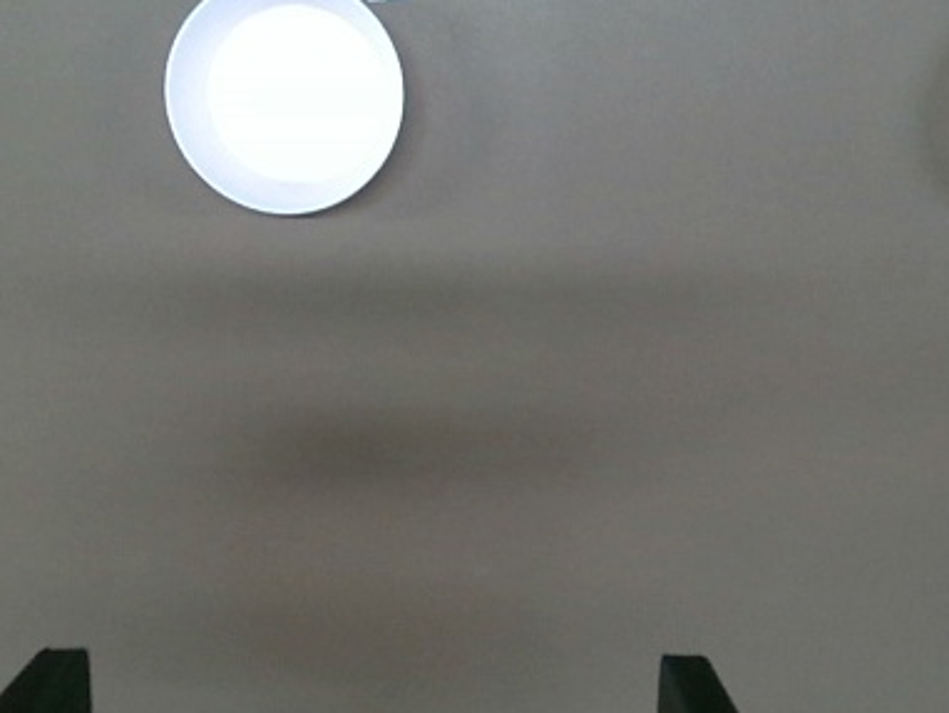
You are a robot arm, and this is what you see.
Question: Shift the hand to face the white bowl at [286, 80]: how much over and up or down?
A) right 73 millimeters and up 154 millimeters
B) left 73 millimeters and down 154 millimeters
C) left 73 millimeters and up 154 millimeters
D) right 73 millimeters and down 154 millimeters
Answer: C

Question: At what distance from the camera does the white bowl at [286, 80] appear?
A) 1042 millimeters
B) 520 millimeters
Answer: B

